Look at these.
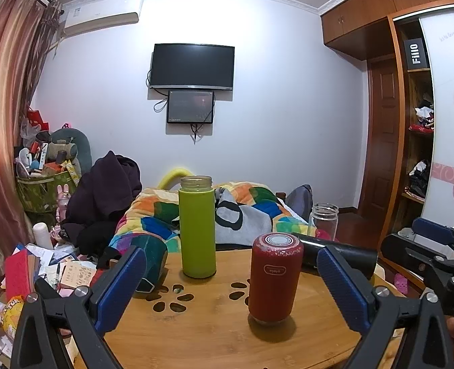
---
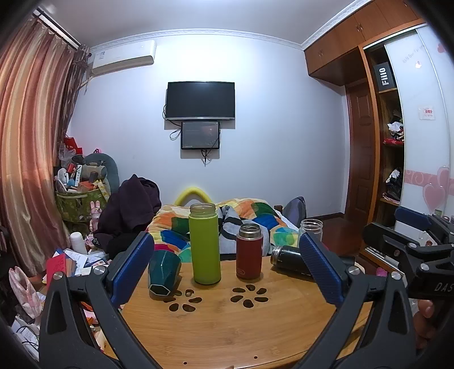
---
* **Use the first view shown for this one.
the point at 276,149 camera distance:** 200.5 cm.
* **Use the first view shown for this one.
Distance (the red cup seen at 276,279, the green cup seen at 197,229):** 17.0 cm.
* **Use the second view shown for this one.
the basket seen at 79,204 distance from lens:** 123.2 cm.
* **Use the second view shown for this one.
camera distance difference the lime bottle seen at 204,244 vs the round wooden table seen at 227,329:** 12.7 cm.
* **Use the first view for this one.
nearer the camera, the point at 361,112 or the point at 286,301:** The point at 286,301.
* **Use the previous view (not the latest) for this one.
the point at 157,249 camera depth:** 33.3 cm.
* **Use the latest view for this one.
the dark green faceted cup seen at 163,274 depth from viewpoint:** 29.9 cm.
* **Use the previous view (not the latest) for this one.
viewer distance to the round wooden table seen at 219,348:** 19.5 cm.
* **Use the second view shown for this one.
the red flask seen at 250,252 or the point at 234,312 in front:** The point at 234,312.
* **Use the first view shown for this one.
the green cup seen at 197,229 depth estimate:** 33.6 cm.
